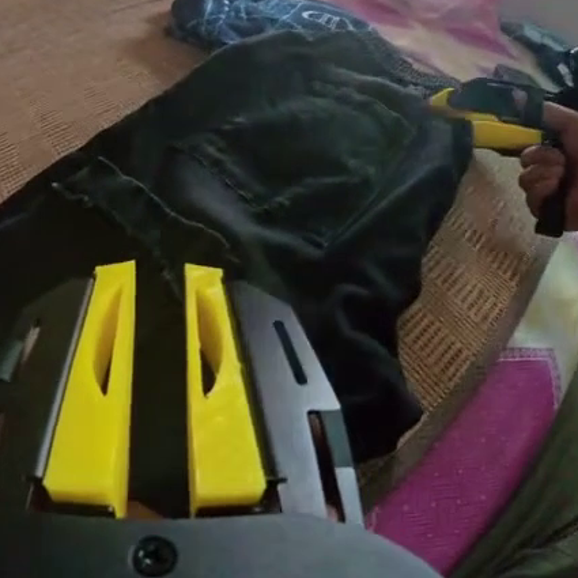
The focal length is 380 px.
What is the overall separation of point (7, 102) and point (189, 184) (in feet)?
1.13

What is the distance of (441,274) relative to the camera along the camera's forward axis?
36.9cm

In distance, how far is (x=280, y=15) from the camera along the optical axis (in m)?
0.51

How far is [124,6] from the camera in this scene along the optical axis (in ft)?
2.06

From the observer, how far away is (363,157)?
38.0 centimetres

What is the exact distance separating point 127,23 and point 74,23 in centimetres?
12.3

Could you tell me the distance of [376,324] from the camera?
29.0 centimetres

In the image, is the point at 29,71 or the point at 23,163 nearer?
the point at 23,163

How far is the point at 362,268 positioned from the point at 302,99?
231 mm

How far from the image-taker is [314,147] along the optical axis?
38.0 cm

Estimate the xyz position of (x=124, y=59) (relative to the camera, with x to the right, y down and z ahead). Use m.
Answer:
(-0.235, -0.360, 0.489)

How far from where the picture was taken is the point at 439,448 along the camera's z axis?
0.28m

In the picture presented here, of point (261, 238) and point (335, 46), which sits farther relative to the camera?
point (335, 46)

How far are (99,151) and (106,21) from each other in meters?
0.48

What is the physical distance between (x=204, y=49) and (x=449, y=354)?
1.712 ft

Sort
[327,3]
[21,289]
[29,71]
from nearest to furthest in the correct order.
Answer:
[21,289], [29,71], [327,3]

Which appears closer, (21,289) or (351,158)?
(21,289)

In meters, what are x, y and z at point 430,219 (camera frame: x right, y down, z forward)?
(0.136, -0.062, 0.357)

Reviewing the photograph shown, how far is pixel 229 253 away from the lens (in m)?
0.29

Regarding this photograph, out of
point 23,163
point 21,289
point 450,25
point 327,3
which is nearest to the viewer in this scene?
point 21,289

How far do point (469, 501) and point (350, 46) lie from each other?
52.0cm

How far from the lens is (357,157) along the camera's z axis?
14.88 inches

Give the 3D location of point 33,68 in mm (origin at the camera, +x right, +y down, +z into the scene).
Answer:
(-387, -360, 452)
